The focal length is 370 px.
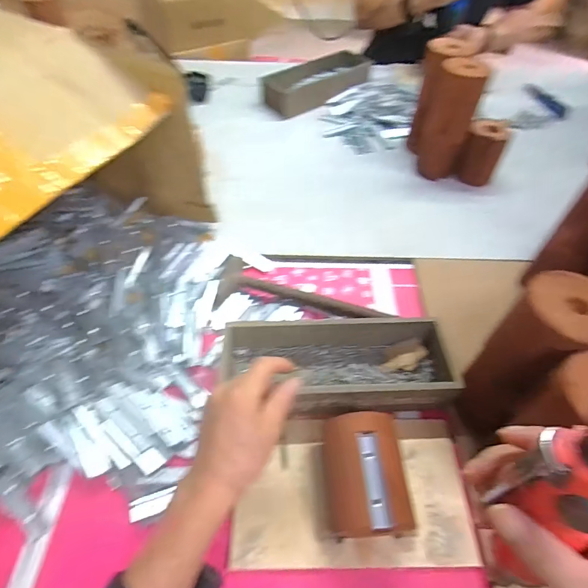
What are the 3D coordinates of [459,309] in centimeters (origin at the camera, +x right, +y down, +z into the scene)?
(23.1, 2.1, 51.8)

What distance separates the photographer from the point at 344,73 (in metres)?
0.953

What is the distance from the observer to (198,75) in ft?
3.201

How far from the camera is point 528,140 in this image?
88.2 cm

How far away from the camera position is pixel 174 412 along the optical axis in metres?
0.438

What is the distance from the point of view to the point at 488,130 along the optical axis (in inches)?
27.20

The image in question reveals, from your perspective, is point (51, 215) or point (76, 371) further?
point (51, 215)

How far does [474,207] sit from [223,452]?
628 mm

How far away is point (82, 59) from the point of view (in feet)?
1.387

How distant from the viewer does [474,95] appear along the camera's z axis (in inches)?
24.79

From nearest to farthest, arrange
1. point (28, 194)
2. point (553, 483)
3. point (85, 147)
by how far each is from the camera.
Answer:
point (553, 483) → point (28, 194) → point (85, 147)

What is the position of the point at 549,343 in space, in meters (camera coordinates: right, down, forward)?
(0.214, 0.041, 0.311)

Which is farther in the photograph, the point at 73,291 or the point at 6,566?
the point at 73,291

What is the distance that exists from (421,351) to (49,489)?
46.9 cm

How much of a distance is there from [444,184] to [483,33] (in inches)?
25.41

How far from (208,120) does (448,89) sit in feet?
1.698

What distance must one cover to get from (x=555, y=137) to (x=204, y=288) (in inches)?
33.80

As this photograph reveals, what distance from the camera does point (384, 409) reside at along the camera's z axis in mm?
429

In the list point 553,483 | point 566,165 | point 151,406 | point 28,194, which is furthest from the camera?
point 566,165

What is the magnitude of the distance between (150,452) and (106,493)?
60mm

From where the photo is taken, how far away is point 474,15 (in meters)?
1.096

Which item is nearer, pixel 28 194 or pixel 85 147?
pixel 28 194

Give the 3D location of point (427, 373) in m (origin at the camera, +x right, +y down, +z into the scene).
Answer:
(0.176, 0.105, 0.490)
